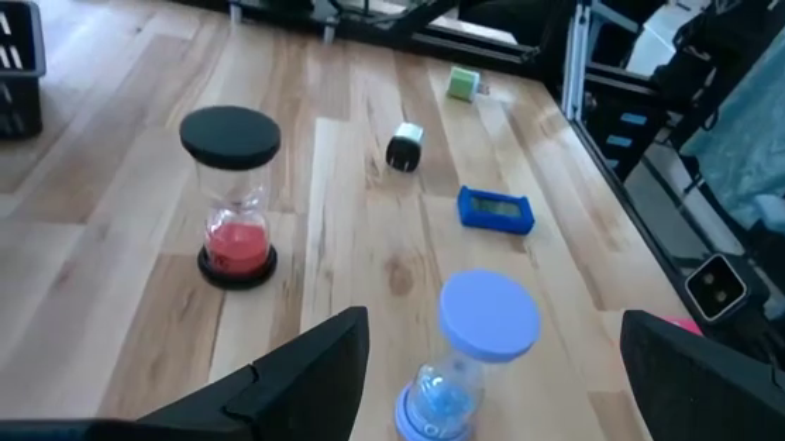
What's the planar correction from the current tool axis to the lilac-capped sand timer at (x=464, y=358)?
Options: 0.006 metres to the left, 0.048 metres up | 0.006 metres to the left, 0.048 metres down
0.006 metres to the left, 0.048 metres down
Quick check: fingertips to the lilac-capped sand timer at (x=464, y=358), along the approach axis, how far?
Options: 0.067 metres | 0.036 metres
0.067 metres
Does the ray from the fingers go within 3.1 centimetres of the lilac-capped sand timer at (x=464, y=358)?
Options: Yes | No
No
